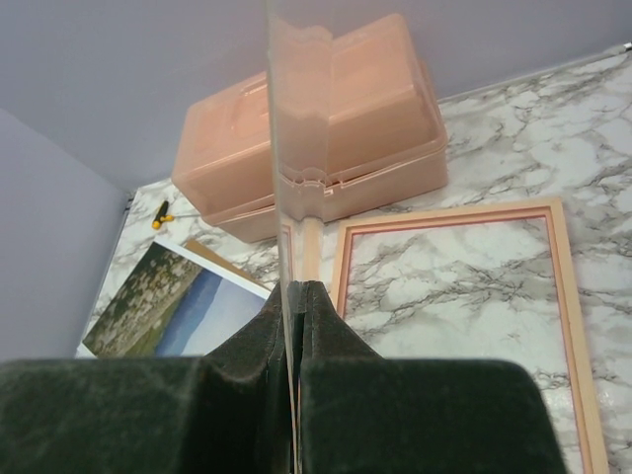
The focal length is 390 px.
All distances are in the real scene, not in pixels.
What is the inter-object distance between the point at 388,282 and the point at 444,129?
0.24m

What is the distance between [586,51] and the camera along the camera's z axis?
0.65 m

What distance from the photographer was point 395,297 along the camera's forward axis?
588 mm

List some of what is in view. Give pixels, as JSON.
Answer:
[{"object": "clear pane", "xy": [287, 148]}]

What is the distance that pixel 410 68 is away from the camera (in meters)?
0.50

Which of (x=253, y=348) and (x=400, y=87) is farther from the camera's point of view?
(x=400, y=87)

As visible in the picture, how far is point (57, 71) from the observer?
74.3 cm

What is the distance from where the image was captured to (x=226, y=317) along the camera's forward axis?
704mm

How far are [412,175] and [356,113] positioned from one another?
149 mm

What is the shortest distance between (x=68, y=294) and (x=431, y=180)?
2.752 ft

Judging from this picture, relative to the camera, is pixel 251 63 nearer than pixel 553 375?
No

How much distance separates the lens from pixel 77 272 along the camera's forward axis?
0.92m

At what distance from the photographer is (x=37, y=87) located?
30.71 inches

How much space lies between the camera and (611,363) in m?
0.44

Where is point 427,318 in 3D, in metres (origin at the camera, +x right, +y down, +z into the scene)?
(0.155, 0.113, 0.553)

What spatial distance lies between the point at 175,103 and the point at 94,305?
49.8 cm

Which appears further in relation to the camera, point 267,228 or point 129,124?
point 129,124

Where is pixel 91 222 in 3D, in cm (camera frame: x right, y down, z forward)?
(-57.7, -4.2, 97.6)
